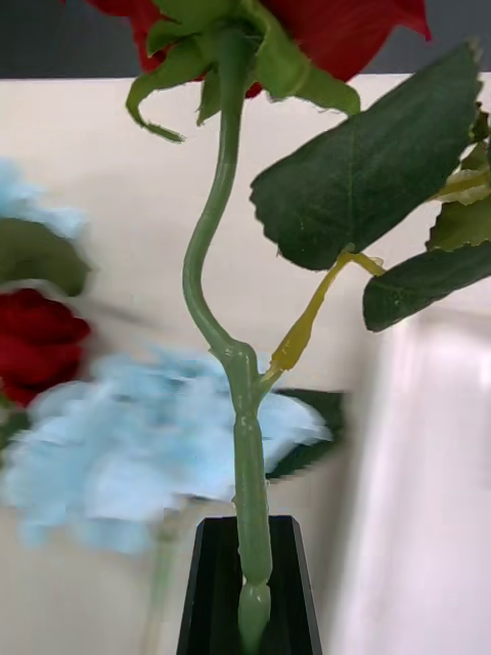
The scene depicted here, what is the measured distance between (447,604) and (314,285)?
0.208 m

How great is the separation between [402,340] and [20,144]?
427 mm

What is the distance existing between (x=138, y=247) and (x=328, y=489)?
0.241 meters

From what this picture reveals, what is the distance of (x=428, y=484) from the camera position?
23.8 cm

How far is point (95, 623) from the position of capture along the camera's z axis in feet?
0.838

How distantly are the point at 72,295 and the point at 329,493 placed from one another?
256mm

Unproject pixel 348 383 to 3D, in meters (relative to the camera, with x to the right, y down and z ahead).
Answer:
(0.072, 0.036, 0.269)

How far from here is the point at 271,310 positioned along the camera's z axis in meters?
0.298

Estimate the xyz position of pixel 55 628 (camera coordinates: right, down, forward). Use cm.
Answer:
(-12.1, 19.6, 26.0)

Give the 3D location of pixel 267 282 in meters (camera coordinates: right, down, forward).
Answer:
(0.021, -0.035, 0.306)

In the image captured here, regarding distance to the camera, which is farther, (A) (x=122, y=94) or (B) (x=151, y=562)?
(A) (x=122, y=94)

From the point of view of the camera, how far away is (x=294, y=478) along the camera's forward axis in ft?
0.845

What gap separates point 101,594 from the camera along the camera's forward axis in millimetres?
260

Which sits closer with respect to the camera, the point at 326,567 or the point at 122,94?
the point at 326,567

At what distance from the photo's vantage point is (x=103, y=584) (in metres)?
0.262

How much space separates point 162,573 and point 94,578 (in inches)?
1.90

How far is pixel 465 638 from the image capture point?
0.691 ft

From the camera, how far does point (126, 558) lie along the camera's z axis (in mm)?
264

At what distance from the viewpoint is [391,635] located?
0.219 meters

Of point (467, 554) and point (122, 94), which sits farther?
point (122, 94)

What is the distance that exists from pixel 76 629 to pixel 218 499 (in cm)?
12.4
